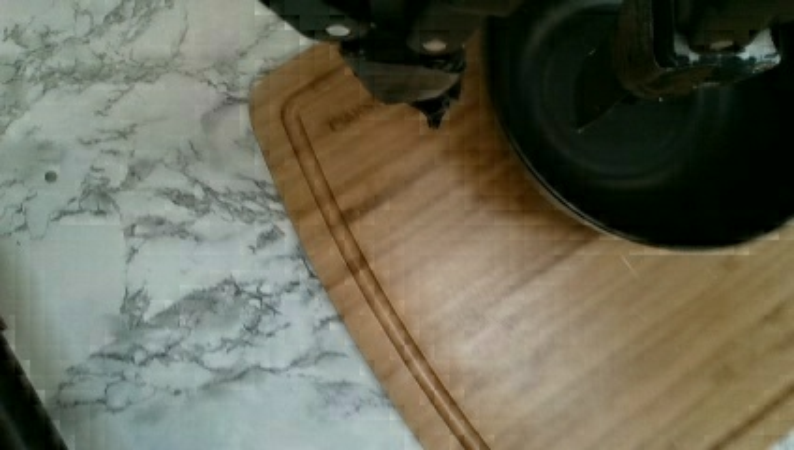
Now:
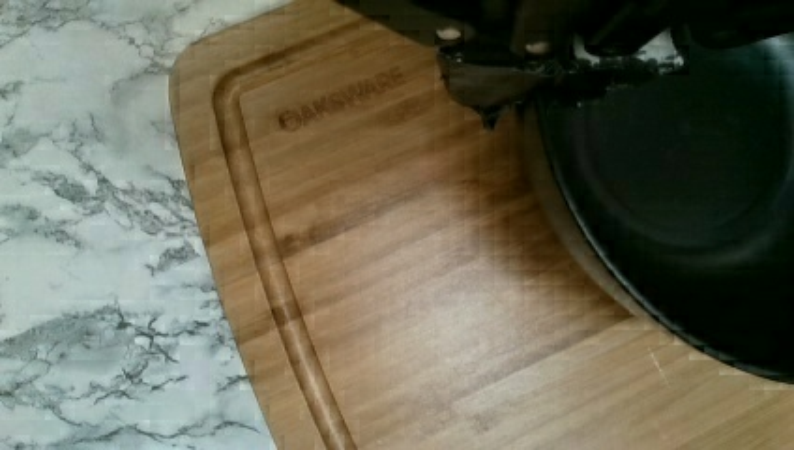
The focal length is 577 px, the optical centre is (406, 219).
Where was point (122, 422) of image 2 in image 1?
[248, 364]
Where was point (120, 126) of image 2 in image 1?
[213, 147]
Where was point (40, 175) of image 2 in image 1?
[160, 191]
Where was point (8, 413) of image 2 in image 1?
[165, 369]
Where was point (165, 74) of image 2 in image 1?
[239, 103]
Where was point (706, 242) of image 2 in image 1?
[654, 171]
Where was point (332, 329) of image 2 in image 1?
[391, 271]
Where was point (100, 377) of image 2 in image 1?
[227, 333]
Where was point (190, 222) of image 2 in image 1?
[274, 210]
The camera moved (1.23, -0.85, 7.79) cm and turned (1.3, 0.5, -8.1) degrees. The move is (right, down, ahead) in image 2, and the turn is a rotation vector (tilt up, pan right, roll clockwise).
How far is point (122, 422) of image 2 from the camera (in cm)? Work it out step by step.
Same point in image 1: (248, 364)
Lens distortion: small
With the camera's turn undone = (248, 364) rotated by (-1.3, -0.5, 8.1) degrees = (222, 354)
Shift in x = 222 - 122 = 100 px
Pixels from centre = 222 - 406 = -184 px
Depth = (focal length * move right - pixels from centre * move ahead) / shift = (577 * 1.23 - (-184) * 7.79) / 100 = (709.71 - (-1433.36)) / 100 = 2143.07 / 100 = 21.4 cm
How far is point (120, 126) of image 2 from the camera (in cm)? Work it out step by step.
Same point in image 1: (213, 147)
Lens distortion: small
With the camera's turn undone = (213, 147) rotated by (-1.3, -0.5, 8.1) degrees = (219, 133)
Shift in x = 219 - 120 = 99 px
Pixels from centre = 219 - 406 = -187 px
Depth = (focal length * move right - pixels from centre * move ahead) / shift = (577 * 1.23 - (-187) * 7.79) / 99 = (709.71 - (-1456.73)) / 99 = 2166.44 / 99 = 21.9 cm
